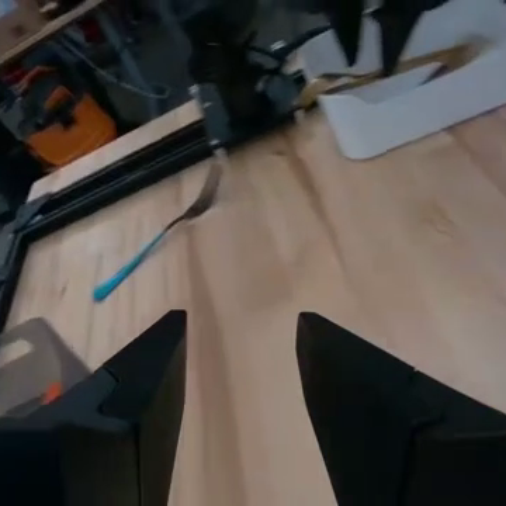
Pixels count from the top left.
Which side of the blue-handled utensil at (204, 198), right or left, should a spoon go if it must sit between the blue-handled utensil at (204, 198) and the blue handle at (104, 288) in the picture?
left

To reach the blue handle at (104, 288) from the image centre, should the gripper move away from or towards the image's right edge?
away from

